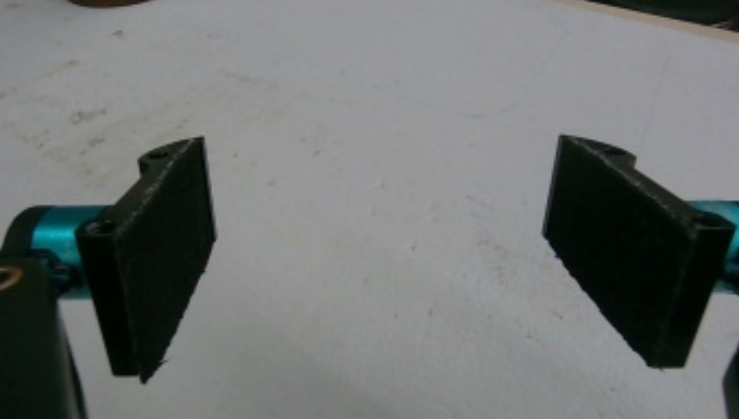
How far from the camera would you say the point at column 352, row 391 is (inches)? 6.6 inches.
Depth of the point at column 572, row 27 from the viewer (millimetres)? 372 millimetres.
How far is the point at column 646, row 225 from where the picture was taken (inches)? 3.3 inches.
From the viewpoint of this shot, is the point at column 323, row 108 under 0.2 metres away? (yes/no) No.
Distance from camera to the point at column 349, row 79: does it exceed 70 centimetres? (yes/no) No.
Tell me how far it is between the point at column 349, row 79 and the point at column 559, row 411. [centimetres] 22.6 centimetres.
